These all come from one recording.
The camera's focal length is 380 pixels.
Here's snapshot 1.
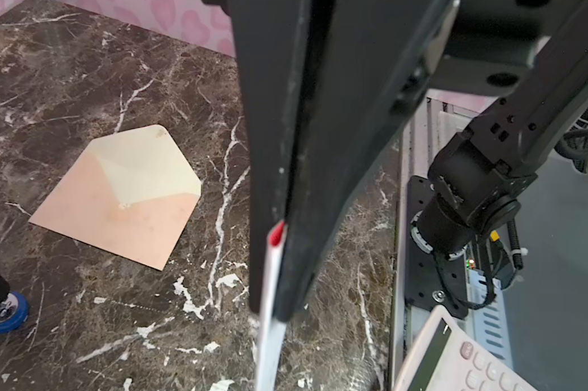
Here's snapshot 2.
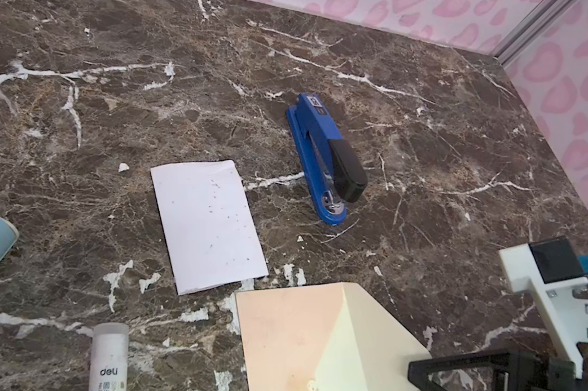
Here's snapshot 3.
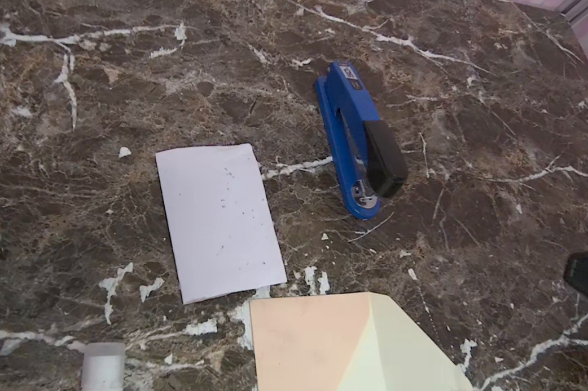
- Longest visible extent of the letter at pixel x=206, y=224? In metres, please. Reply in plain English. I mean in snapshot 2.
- It comes to about 0.121 metres.
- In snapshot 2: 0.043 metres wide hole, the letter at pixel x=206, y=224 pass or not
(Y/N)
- N
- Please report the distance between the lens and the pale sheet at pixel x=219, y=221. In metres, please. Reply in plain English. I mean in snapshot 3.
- 0.313 metres, roughly.
